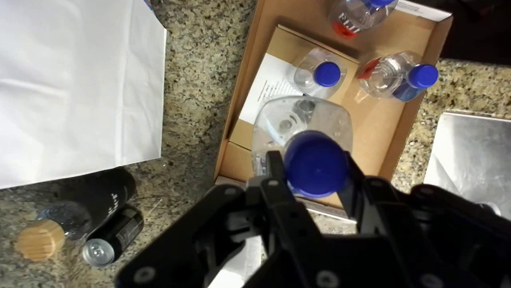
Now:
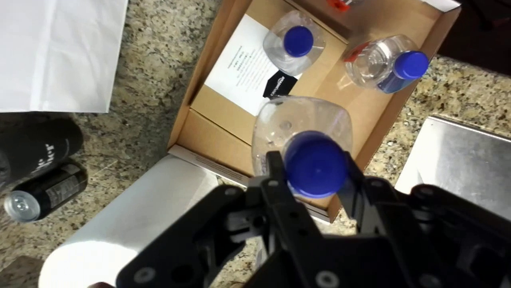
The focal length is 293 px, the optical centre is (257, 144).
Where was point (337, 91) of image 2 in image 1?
[356, 105]
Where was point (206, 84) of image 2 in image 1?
[240, 118]
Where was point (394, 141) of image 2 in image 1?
[415, 140]
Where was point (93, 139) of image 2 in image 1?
[144, 182]
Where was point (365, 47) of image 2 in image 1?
[377, 64]
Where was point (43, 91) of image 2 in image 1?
[122, 149]
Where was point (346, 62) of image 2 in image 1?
[360, 79]
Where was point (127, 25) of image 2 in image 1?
[164, 79]
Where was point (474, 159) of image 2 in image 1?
[491, 144]
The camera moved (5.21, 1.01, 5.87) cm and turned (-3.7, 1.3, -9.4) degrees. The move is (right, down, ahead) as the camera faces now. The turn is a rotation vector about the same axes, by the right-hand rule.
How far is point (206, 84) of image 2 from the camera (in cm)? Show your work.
Match in image 1: (240, 118)
Lens distortion: small
With the camera's turn undone = (240, 118) rotated by (3.7, -1.3, 9.4) degrees = (239, 96)
Shift in x = 239 − 206 = 33 px
Pixels from centre = 239 − 257 = -18 px
Depth = (focal length × move right − pixels from centre × move ahead) ÷ shift = (293 × 5.21 − (-18) × 5.87) ÷ 33 = (1526.53 − (-105.66)) ÷ 33 = 1632.19 ÷ 33 = 49.5 cm
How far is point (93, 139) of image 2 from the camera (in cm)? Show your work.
Match in image 1: (144, 182)
Lens distortion: small
With the camera's turn undone = (144, 182) rotated by (3.7, -1.3, 9.4) degrees = (134, 144)
Shift in x = 134 − 93 = 41 px
Pixels from centre = 134 − 257 = -123 px
Depth = (focal length × move right − pixels from centre × move ahead) ÷ shift = (293 × 5.21 − (-123) × 5.87) ÷ 41 = (1526.53 − (-722.01)) ÷ 41 = 2248.54 ÷ 41 = 54.8 cm
